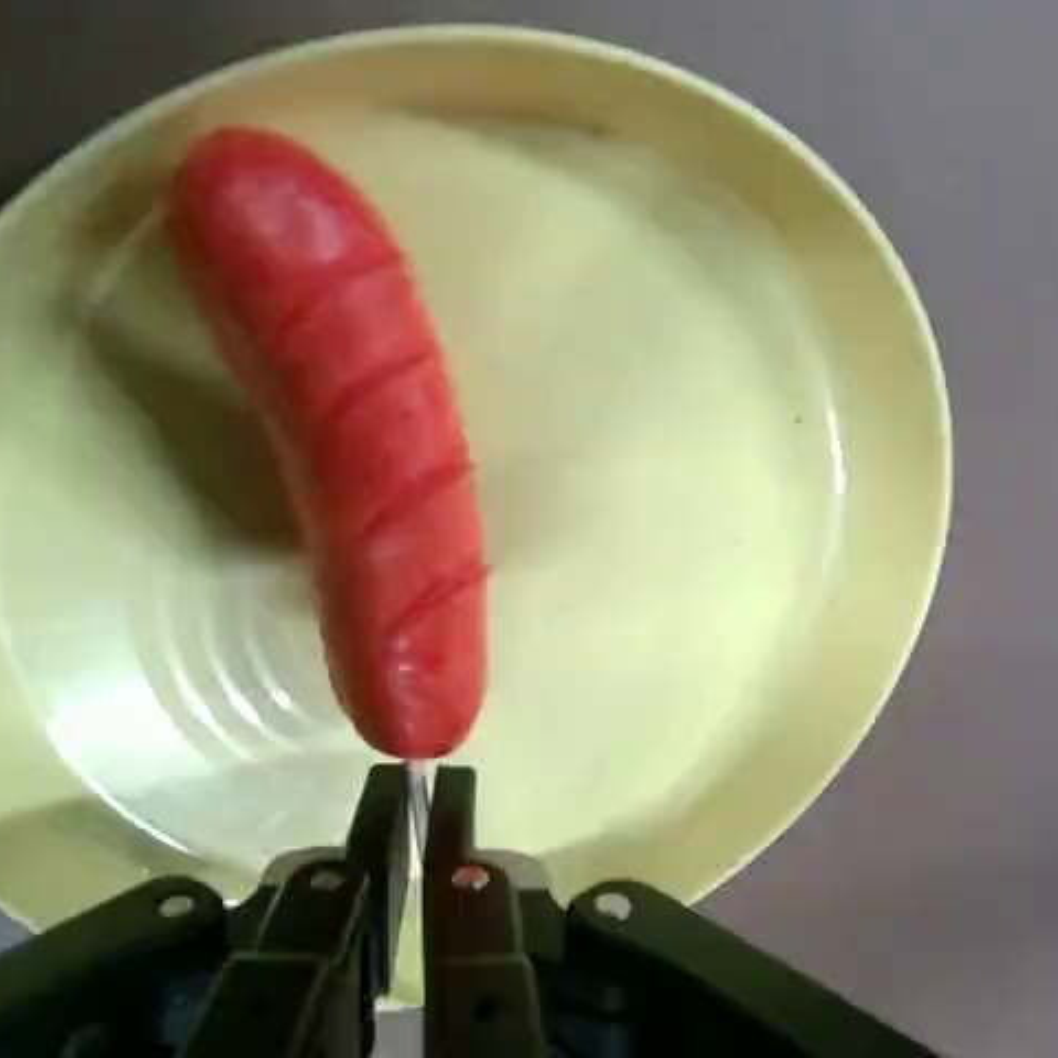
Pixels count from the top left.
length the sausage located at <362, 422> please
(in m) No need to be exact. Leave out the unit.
0.09
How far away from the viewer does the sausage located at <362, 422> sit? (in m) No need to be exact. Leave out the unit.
0.11
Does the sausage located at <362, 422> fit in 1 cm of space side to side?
No.
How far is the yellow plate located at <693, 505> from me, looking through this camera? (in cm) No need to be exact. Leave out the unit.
17
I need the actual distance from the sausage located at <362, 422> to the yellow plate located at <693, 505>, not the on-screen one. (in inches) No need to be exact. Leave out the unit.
3
